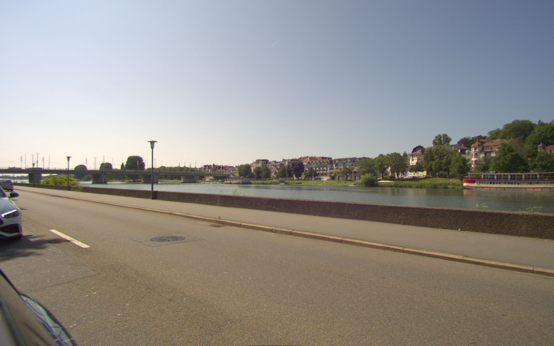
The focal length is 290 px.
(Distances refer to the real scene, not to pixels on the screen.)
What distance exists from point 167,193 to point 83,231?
10668 mm

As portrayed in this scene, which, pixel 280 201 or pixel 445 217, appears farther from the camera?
pixel 280 201

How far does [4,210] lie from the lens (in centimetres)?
693

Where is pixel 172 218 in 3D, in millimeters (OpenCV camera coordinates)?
(-4051, 1857, 11700)

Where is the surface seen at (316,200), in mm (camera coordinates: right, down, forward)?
(1729, 1095, 11366)

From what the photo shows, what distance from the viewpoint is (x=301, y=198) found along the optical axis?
13451 mm

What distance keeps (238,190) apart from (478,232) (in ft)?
37.7

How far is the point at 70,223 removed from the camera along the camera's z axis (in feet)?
32.1

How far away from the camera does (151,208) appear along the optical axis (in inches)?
588

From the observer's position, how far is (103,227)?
8.91 metres

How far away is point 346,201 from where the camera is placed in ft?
40.2

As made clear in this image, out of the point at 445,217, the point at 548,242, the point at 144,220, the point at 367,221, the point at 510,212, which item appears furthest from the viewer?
the point at 144,220

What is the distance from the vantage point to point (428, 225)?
846cm

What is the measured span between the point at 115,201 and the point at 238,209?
33.6ft

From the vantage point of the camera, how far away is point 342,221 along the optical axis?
9.71m

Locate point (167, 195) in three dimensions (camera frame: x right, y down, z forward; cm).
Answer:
(-680, 150, 1859)

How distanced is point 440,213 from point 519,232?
68.9 inches

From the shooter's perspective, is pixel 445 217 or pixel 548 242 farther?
pixel 445 217

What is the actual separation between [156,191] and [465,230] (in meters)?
18.2

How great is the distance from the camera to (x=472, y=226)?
772 centimetres

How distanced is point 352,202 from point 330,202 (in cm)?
78

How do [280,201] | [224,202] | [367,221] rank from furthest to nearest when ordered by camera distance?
[224,202] → [280,201] → [367,221]

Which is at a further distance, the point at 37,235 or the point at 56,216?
the point at 56,216
